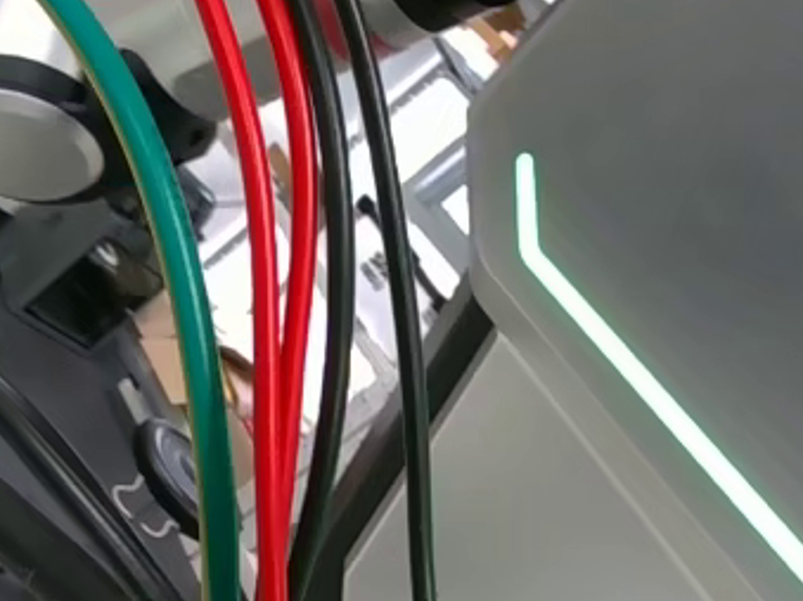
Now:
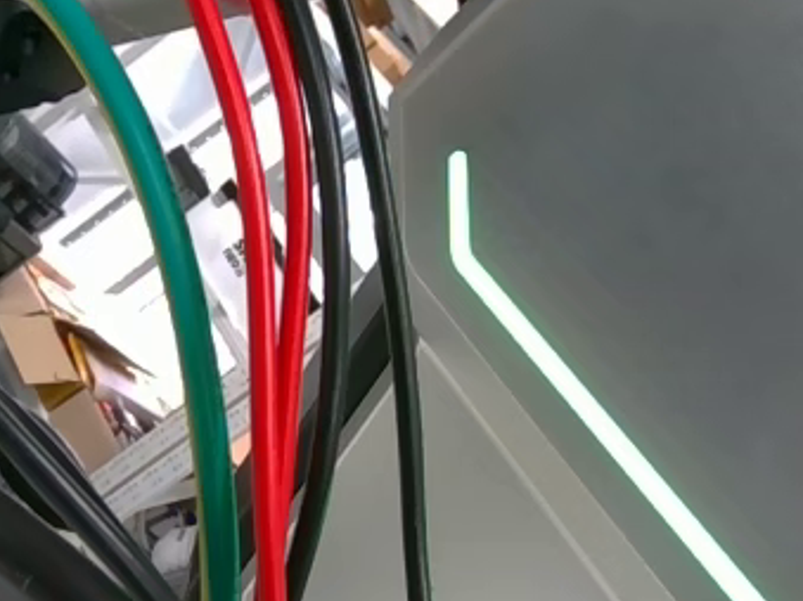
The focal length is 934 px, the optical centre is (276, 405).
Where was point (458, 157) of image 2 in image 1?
[524, 159]
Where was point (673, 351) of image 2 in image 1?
[730, 332]
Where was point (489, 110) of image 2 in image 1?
[553, 112]
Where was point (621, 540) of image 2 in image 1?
[685, 517]
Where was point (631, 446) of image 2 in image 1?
[691, 425]
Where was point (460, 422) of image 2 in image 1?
[537, 411]
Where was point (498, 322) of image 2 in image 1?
[566, 314]
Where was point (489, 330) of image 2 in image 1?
[557, 321]
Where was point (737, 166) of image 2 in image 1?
[788, 150]
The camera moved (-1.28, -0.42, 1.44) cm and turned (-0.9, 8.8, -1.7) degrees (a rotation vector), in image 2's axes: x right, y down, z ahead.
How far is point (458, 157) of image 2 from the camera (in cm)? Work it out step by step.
Match in image 1: (524, 159)
Lens distortion: small
With the camera's turn undone = (524, 159) rotated by (0.9, -8.8, 1.7) degrees = (383, 156)
Shift in x = 383 - 458 = -75 px
Pixels from centre = 383 - 276 = 107 px
Depth = (focal length × move right - pixels from centre × move ahead) / shift = (934 × (-1.28) - 107 × 1.44) / (-75) = (-1195.52 - 154.08) / (-75) = -1349.6 / (-75) = 18.0 cm
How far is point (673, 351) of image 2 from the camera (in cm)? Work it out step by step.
Match in image 1: (730, 332)
Lens distortion: small
With the camera's turn undone = (730, 332) rotated by (0.9, -8.8, 1.7) degrees = (566, 333)
Shift in x = 566 - 673 = -107 px
Pixels from centre = 566 - 276 = 290 px
Depth = (focal length × move right - pixels from centre × move ahead) / shift = (934 × (-1.28) - 290 × 1.44) / (-107) = (-1195.52 - 417.6) / (-107) = -1613.12 / (-107) = 15.1 cm
